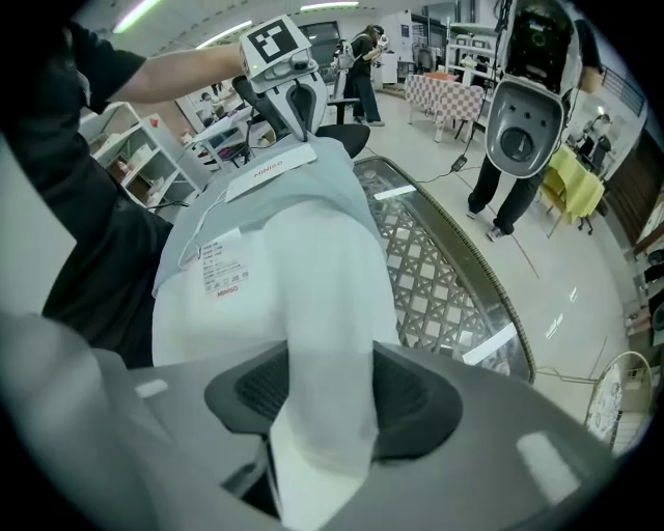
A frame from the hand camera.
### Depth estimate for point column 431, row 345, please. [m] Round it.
Measured from the camera, point column 431, row 345 is 0.20 meters away.

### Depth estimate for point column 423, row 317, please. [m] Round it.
Measured from the camera, point column 423, row 317 is 0.22 meters away.

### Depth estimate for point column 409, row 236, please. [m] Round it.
Measured from the camera, point column 409, row 236 is 0.28 meters away.

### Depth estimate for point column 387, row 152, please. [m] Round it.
Measured from the camera, point column 387, row 152 is 1.49 meters away.

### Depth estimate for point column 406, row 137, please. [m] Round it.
Measured from the camera, point column 406, row 137 is 1.61 meters away.

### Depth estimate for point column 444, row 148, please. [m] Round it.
Measured from the camera, point column 444, row 148 is 1.38 meters away.

